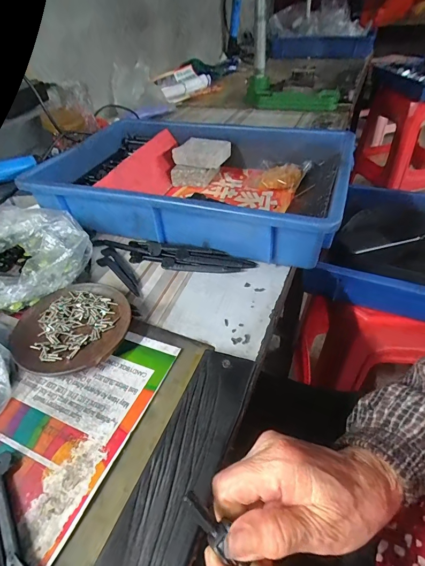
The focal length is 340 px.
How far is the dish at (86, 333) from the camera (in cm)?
34.8
